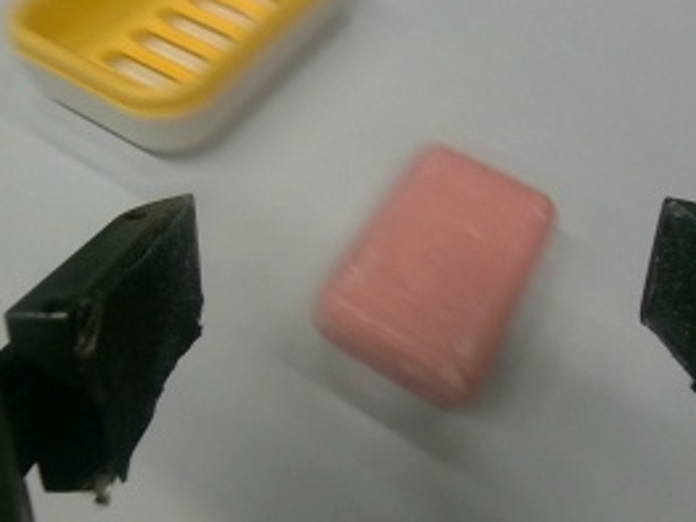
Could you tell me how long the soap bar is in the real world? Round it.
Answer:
0.07 meters
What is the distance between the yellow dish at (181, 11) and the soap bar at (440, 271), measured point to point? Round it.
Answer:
0.18 meters
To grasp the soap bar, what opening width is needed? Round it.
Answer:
0.05 meters
